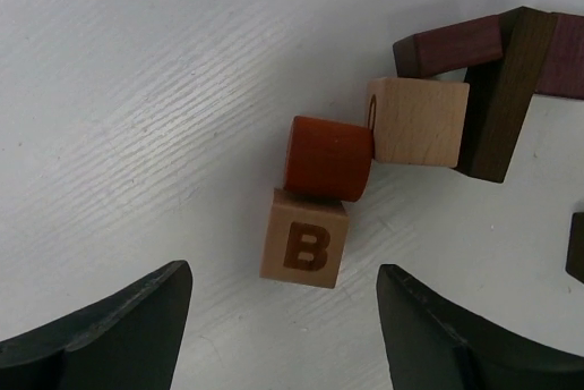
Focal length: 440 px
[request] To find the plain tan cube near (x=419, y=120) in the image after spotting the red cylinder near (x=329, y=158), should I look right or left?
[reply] Right.
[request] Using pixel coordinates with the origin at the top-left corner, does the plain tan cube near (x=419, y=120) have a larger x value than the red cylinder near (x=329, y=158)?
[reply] Yes.
